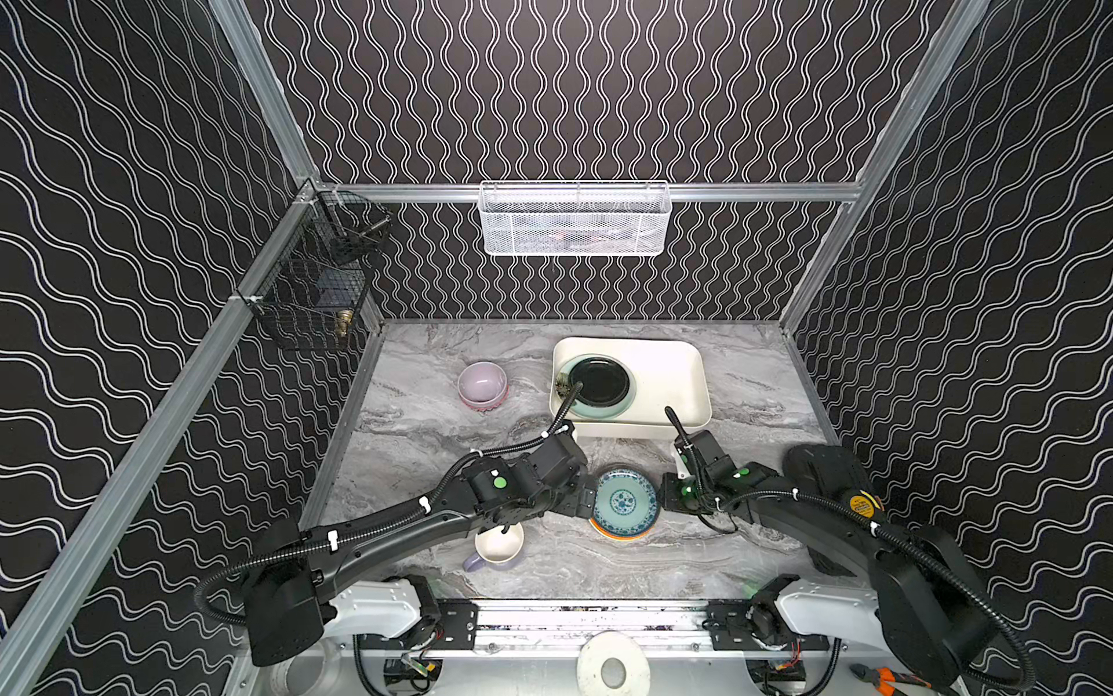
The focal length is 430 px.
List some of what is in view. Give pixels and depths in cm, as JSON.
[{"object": "white tape roll", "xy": [622, 646], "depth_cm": 73.6}]
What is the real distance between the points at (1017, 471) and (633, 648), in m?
0.632
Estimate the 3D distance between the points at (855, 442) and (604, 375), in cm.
58.6
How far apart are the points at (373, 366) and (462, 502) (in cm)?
75.7
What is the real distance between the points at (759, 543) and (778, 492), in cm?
33.5
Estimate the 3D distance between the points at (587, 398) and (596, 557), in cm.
35.0
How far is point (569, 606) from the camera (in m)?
0.785
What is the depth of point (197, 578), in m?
0.654
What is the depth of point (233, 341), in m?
0.681
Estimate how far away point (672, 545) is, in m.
0.853
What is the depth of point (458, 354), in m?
1.154
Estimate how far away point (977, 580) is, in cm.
43.7
